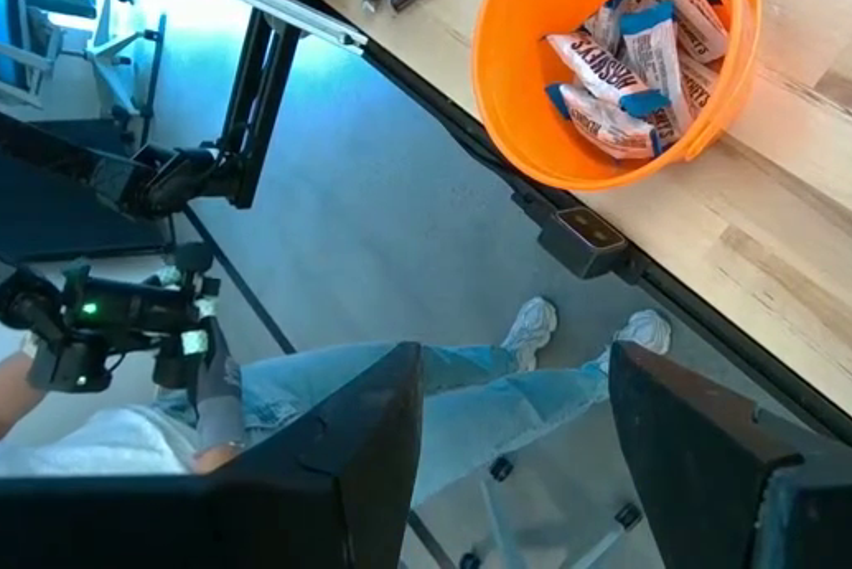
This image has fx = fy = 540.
Question: Can you see if the orange basket near (534, 7) is left of the fingertips?
A: No
B: Yes
Answer: A

Question: wrist cam: the orange basket near (534, 7) above or below the jaws' center line, how far
A: 9 centimeters down
B: 9 centimeters up
Answer: B

Question: Would a 10 centimeters advance of the TCP along its approach vector fall short of the orange basket near (534, 7)?
A: Yes
B: No
Answer: A

